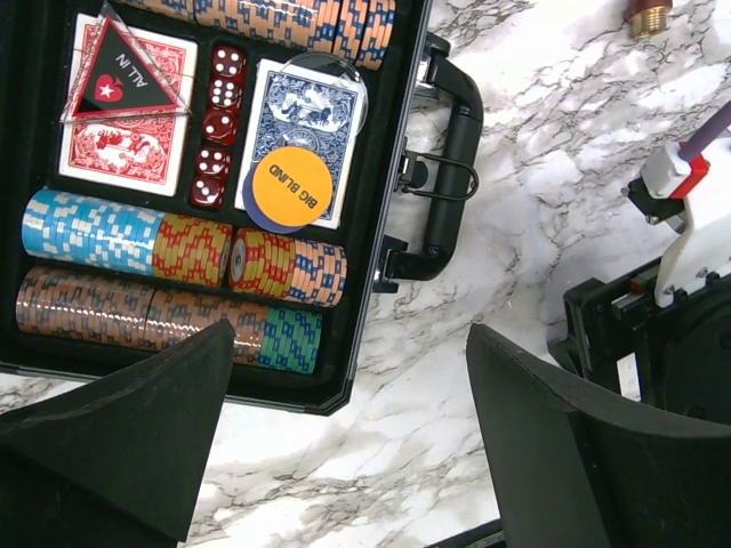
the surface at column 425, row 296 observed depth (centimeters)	32.9
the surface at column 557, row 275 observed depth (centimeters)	34.3
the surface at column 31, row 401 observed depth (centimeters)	30.0
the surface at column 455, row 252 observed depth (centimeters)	32.8
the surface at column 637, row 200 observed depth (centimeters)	22.2
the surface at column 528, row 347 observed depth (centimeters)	34.8
